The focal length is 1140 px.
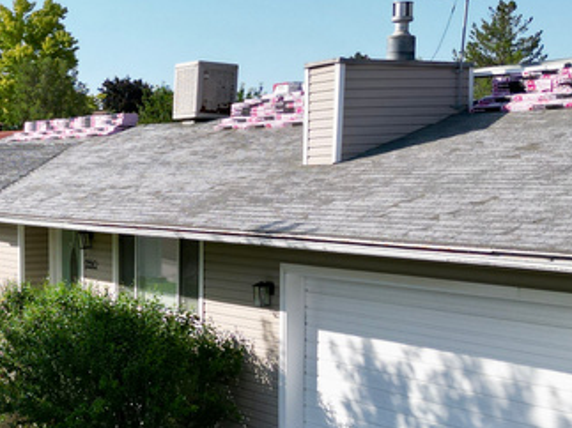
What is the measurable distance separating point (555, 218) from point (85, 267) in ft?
23.9

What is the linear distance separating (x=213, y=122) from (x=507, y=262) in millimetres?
9599

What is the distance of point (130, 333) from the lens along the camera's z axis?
1122cm

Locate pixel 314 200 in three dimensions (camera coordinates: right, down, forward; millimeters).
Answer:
(240, -119, 11084)

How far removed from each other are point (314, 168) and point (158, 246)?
2.00 m

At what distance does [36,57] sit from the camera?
185ft

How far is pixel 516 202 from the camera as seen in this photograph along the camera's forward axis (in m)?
9.24

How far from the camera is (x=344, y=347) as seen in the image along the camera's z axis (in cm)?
1062

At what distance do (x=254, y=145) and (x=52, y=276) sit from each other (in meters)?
3.26

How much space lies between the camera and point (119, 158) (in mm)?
16640

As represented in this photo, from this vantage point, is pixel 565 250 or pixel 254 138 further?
pixel 254 138

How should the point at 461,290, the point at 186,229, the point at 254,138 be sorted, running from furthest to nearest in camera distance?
1. the point at 254,138
2. the point at 186,229
3. the point at 461,290

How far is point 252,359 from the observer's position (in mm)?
11519

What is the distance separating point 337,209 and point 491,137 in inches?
80.4

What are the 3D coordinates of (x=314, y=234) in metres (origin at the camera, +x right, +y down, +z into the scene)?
(0.22, 0.18, 9.89)

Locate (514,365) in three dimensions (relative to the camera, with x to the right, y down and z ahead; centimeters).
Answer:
(170, 117, 919)

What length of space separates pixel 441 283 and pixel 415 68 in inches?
149

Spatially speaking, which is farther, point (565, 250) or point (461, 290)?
point (461, 290)

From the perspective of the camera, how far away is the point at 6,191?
644 inches

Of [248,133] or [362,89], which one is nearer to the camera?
[362,89]

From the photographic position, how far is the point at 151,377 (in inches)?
436

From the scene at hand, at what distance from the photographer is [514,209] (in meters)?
9.06

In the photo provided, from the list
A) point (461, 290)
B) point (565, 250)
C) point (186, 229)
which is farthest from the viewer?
point (186, 229)
